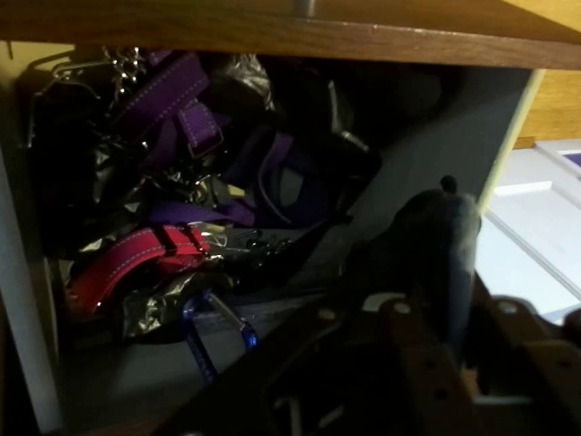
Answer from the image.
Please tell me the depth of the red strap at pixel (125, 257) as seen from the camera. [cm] As far as I can tell, the red strap at pixel (125, 257) is 37.3 centimetres from the camera.
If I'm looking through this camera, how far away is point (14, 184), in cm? The camera's distance to point (14, 184) comes out to 23.6 centimetres.
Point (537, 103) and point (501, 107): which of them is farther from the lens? From the camera's viewpoint, the farther of point (537, 103) and point (501, 107) is point (537, 103).
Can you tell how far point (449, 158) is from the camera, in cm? Looking through the camera, point (449, 158) is about 36.6 centimetres away.
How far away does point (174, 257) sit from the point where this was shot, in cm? The camera's distance to point (174, 257) comes out to 39.0 centimetres.
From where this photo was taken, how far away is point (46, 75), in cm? In camera coordinates, point (46, 75) has a depth of 34.9 centimetres.
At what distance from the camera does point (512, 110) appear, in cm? Relative to the camera, point (512, 110) sits at a depth of 31.0 centimetres.
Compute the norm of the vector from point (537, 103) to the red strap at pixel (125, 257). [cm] The distance of point (537, 103) from the red strap at pixel (125, 257) is about 183.9 centimetres.
